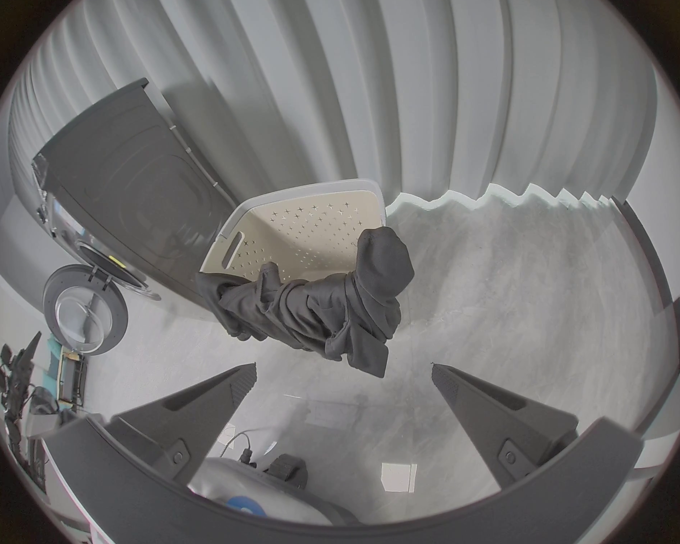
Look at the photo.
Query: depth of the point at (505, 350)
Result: 397 mm
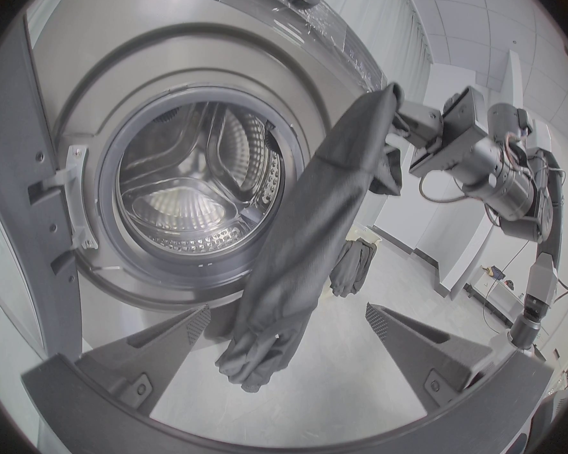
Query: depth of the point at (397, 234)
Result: 2073 mm
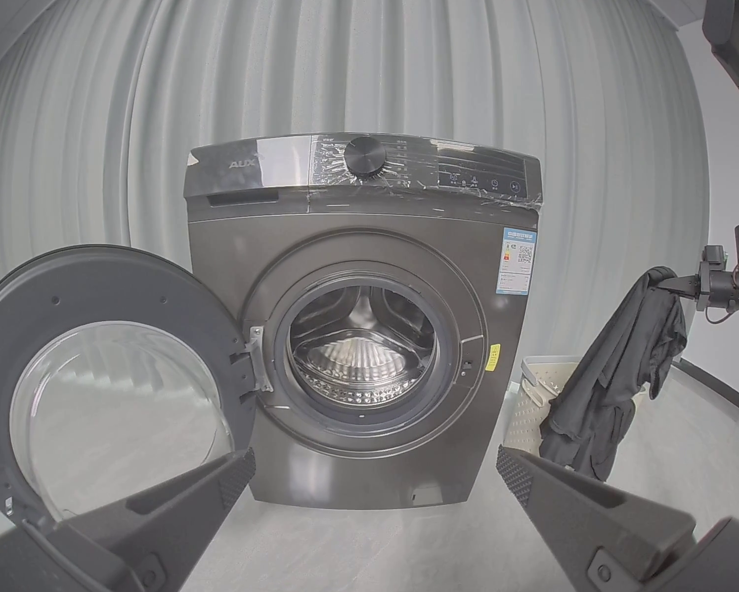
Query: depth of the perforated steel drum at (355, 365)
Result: 745 mm
